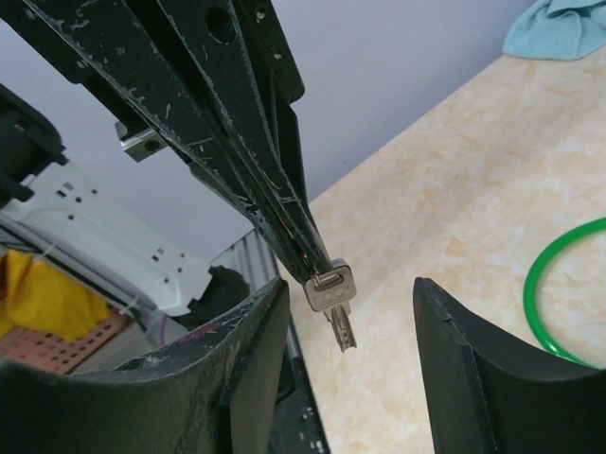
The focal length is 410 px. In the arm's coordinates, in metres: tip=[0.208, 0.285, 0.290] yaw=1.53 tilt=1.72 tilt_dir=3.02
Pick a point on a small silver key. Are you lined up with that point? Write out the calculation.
Small silver key: at (329, 288)
Where the gripper would land if lowered straight down: (352, 286)
Offset right in the picture ≈ -0.006 m
Offset up in the picture ≈ -0.004 m
Picture right, in the arm's axes = (cos(yaw), sin(yaw)) = (cos(1.53), sin(1.53)) = (0.041, 0.999)
Picture up, in the arm's axes = (-sin(yaw), cos(yaw)) = (-0.999, 0.041)
Move = offset right × picture right + offset up × picture up = -0.006 × (0.041, 0.999) + (-0.004) × (-0.999, 0.041) = (0.004, -0.006) m
Target = tip + move = (0.208, 0.285) + (0.004, -0.006) = (0.212, 0.279) m
Distance to move = √(0.004² + (-0.006)²) = 0.007 m
Lined up (within 0.02 m)? 0.007 < 0.02, so yes
